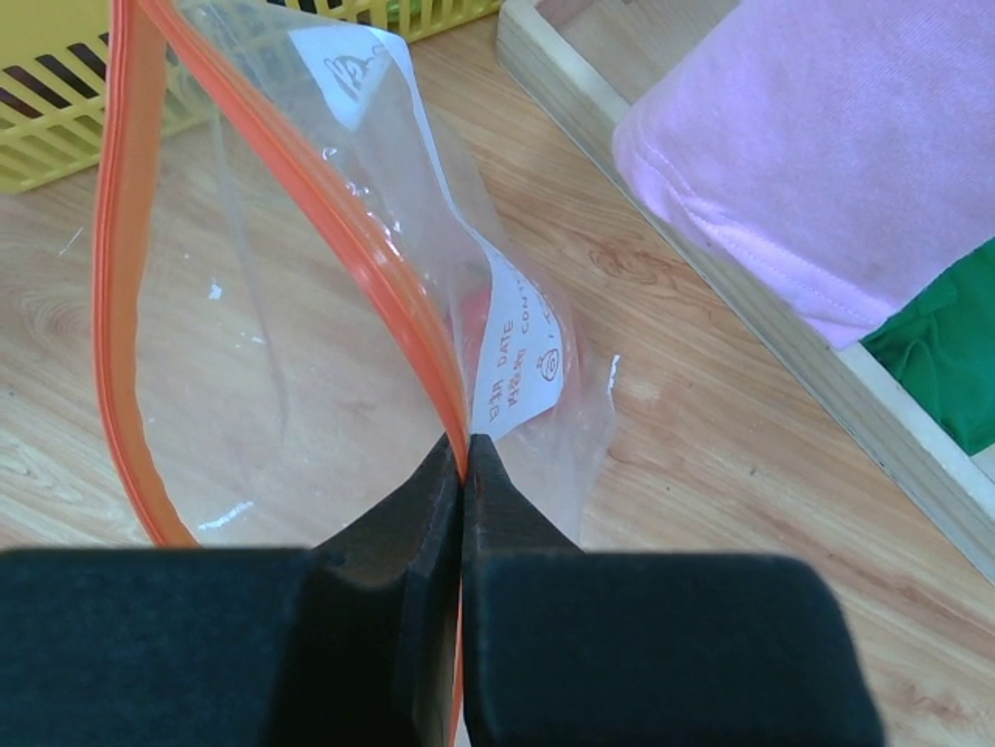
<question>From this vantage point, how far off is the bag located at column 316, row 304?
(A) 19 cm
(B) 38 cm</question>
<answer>(B)</answer>
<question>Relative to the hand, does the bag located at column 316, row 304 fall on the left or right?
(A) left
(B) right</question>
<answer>(A)</answer>
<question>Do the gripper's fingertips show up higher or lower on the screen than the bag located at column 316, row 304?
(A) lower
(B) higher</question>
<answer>(A)</answer>
